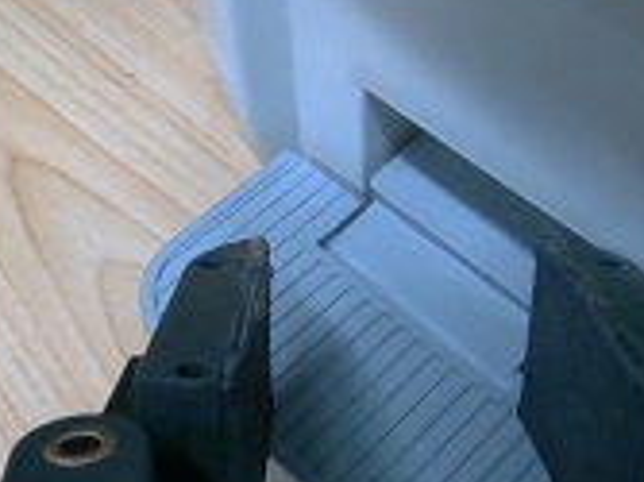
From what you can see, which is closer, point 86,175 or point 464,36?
point 464,36

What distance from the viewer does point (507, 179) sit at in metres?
0.092

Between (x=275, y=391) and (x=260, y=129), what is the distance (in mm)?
43

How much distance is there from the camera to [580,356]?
8.1cm

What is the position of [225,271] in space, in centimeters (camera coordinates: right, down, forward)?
(-1.1, 0.3, 9.2)

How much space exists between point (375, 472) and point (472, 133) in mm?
40

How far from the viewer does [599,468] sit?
0.253 ft

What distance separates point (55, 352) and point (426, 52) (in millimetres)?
74

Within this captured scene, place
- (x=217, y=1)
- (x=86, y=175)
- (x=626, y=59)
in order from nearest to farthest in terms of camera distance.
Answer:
(x=626, y=59) → (x=217, y=1) → (x=86, y=175)

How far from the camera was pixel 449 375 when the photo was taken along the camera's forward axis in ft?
0.339

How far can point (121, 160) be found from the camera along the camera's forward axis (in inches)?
5.92

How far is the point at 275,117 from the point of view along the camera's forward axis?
0.124 metres

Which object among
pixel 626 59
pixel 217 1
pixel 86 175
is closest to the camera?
pixel 626 59

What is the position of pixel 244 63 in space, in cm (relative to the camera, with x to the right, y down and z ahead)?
(-1.0, -2.3, 11.3)

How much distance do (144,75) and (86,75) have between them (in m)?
0.011

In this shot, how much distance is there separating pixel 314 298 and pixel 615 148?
0.048 meters

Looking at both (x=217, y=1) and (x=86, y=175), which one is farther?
(x=86, y=175)

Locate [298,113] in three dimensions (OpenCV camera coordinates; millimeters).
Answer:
(-3, -18, 123)

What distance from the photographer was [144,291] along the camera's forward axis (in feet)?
0.394

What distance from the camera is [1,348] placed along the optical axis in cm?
12.8

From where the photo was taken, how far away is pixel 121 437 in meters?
0.068

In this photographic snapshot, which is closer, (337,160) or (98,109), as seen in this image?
(337,160)
